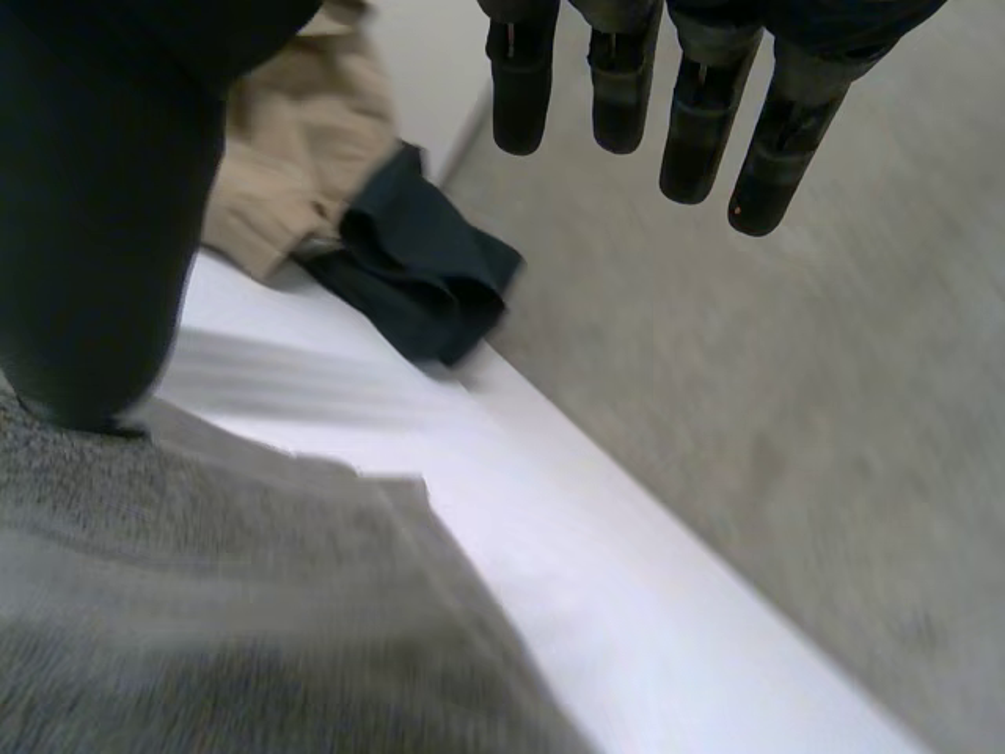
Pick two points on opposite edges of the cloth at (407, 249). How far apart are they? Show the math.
True size: about 17.0 cm
Edges: (354, 203), (494, 324)
Size in the image = sqrt((494 - 354)^2 + (324 - 203)^2) = 185 px
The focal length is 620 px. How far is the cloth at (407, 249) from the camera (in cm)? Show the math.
Depth = focal length * true size / size in the image = 620 * 17.0 / 185 = 57.0 cm
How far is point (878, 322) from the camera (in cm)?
55.3
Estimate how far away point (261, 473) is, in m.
0.314
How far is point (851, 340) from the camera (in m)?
0.564
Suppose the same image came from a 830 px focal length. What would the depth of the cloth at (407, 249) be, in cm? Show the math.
Depth = focal length * true size / size in the image = 830 * 17.0 / 185 = 76.3 cm
